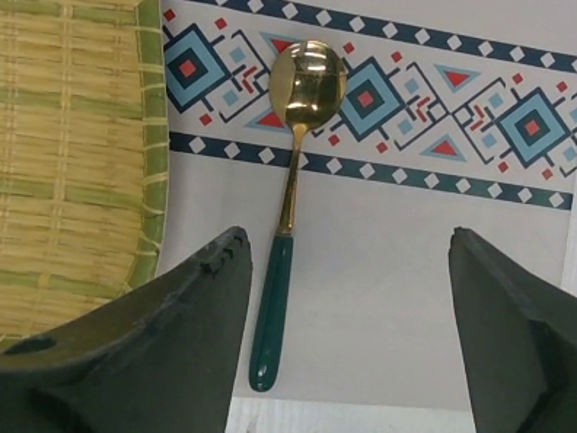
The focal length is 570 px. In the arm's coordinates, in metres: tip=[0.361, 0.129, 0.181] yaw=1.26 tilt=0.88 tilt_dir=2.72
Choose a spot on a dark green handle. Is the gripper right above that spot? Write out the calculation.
Dark green handle: at (271, 318)
Going straight down, the gripper lands at: (315, 201)
Offset right in the picture ≈ -0.023 m
Offset up in the picture ≈ -0.062 m
Picture right, in the arm's axes = (cos(yaw), sin(yaw)) = (cos(1.26), sin(1.26)) = (0.306, 0.952)
Picture up, in the arm's axes = (-sin(yaw), cos(yaw)) = (-0.952, 0.306)
Move = offset right * picture right + offset up * picture up = -0.023 * (0.306, 0.952) + (-0.062) * (-0.952, 0.306) = (0.052, -0.041) m
Goal = tip + move = (0.361, 0.129) + (0.052, -0.041) = (0.413, 0.088) m
Length of the move = sqrt(0.052^2 + (-0.041)^2) = 0.066 m
Lined up (within 0.02 m)? 0.066 >= 0.02, so no
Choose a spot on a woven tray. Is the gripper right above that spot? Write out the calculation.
Woven tray: at (28, 99)
Going straight down, the gripper lands at: (315, 201)
Offset right in the picture ≈ -0.143 m
Offset up in the picture ≈ 0.052 m
Picture right, in the arm's axes = (cos(yaw), sin(yaw)) = (cos(1.26), sin(1.26)) = (0.306, 0.952)
Picture up, in the arm's axes = (-sin(yaw), cos(yaw)) = (-0.952, 0.306)
Move = offset right * picture right + offset up * picture up = -0.143 * (0.306, 0.952) + 0.052 * (-0.952, 0.306) = (-0.093, -0.120) m
Goal = tip + move = (0.361, 0.129) + (-0.093, -0.120) = (0.268, 0.009) m
Length of the move = sqrt((-0.093)^2 + (-0.120)^2) = 0.152 m
Lined up (within 0.02 m)? 0.152 >= 0.02, so no
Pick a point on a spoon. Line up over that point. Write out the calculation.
Spoon: at (311, 75)
Going straight down, the gripper lands at: (315, 201)
Offset right in the picture ≈ -0.004 m
Offset up in the picture ≈ 0.064 m
Picture right, in the arm's axes = (cos(yaw), sin(yaw)) = (cos(1.26), sin(1.26)) = (0.306, 0.952)
Picture up, in the arm's axes = (-sin(yaw), cos(yaw)) = (-0.952, 0.306)
Move = offset right * picture right + offset up * picture up = -0.004 * (0.306, 0.952) + 0.064 * (-0.952, 0.306) = (-0.062, 0.016) m
Goal = tip + move = (0.361, 0.129) + (-0.062, 0.016) = (0.299, 0.145) m
Length of the move = sqrt((-0.062)^2 + 0.016^2) = 0.064 m
Lined up to begin with (within 0.02 m)? 0.064 >= 0.02, so no
